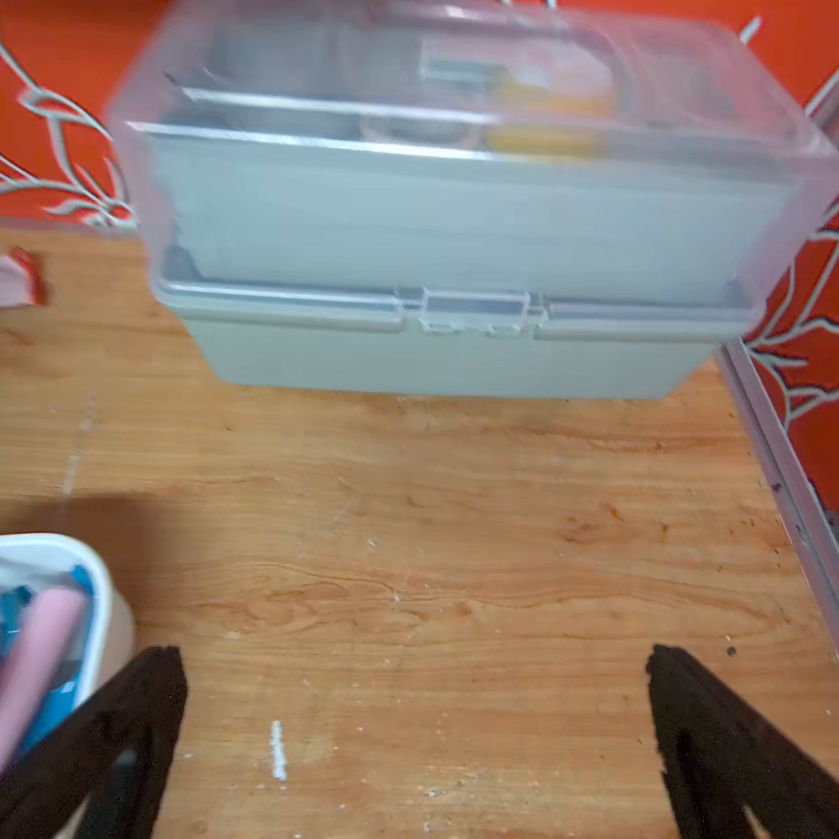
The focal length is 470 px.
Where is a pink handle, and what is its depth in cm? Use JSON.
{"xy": [53, 613], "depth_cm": 26.3}
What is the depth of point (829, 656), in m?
0.328
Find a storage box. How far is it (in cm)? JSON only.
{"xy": [486, 199], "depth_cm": 28.6}
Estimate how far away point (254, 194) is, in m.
0.285
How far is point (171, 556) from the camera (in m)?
0.327
